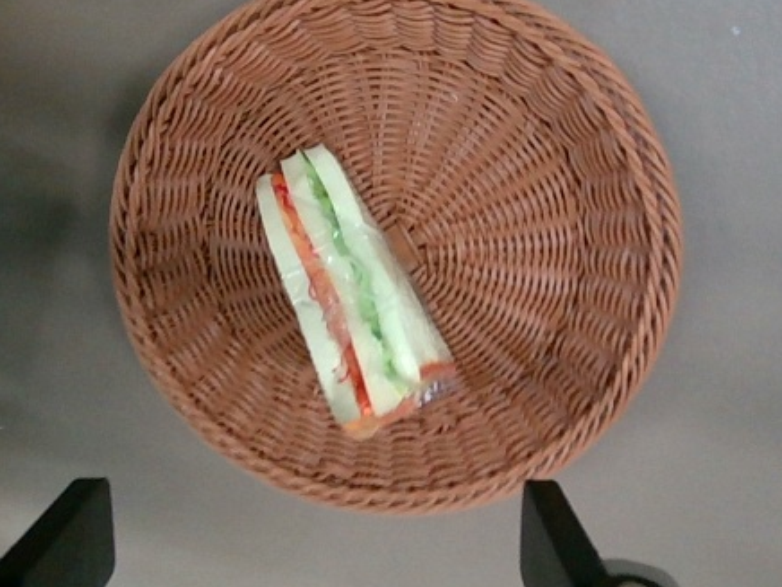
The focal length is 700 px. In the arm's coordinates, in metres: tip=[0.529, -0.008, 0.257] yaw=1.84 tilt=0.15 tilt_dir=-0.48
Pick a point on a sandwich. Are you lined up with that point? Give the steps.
Sandwich: at (347, 288)
Going straight down, the gripper lands at: (383, 280)
Gap right in the picture ≈ -0.016 m
Gap up in the picture ≈ -0.003 m
Picture right, in the arm's axes = (cos(yaw), sin(yaw)) = (cos(1.84), sin(1.84)) = (-0.266, 0.964)
Picture up, in the arm's axes = (-sin(yaw), cos(yaw)) = (-0.964, -0.266)
Move = gap right × picture right + gap up × picture up = -0.016 × (-0.266, 0.964) + (-0.003) × (-0.964, -0.266) = (0.007, -0.015) m
Goal = tip + move = (0.529, -0.008) + (0.007, -0.015) = (0.536, -0.023) m
Length of the move = √(0.007² + (-0.015)²) = 0.017 m
Lined up (within 0.02 m)? 0.017 < 0.02, so yes
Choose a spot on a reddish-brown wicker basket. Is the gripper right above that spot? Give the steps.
Reddish-brown wicker basket: at (585, 151)
Going straight down, the gripper lands at: (383, 280)
Gap right in the picture ≈ 0.100 m
Gap up in the picture ≈ 0.053 m
Picture right, in the arm's axes = (cos(yaw), sin(yaw)) = (cos(1.84), sin(1.84)) = (-0.266, 0.964)
Picture up, in the arm's axes = (-sin(yaw), cos(yaw)) = (-0.964, -0.266)
Move = gap right × picture right + gap up × picture up = 0.100 × (-0.266, 0.964) + 0.053 × (-0.964, -0.266) = (-0.078, 0.082) m
Goal = tip + move = (0.529, -0.008) + (-0.078, 0.082) = (0.451, 0.074) m
Length of the move = √((-0.078)² + 0.082²) = 0.113 m
Lined up (within 0.02 m)? 0.113 ≥ 0.02, so no
